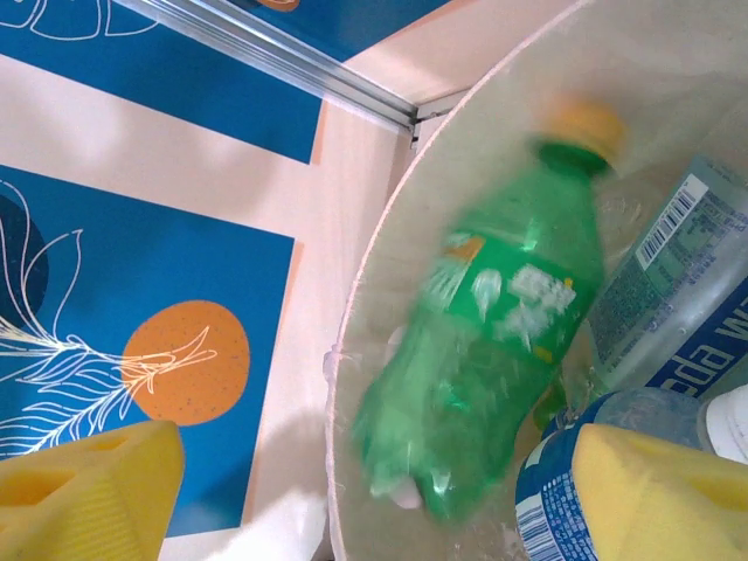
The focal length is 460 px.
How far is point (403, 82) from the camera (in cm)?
65.8
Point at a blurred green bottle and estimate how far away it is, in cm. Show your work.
Pixel: (491, 351)
Edge pixels: (404, 493), (604, 105)
Span in the image = sqrt((604 - 404)**2 + (493 - 105)**2) = 437 px
Actual span ~ 18.6 cm
Distance = focal length * actual span / span in the image = 460 * 18.6 / 437 = 19.6 cm
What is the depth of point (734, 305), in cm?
13.0
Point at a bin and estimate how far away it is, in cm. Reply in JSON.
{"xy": [351, 386], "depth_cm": 21.1}
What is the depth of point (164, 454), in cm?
8.7
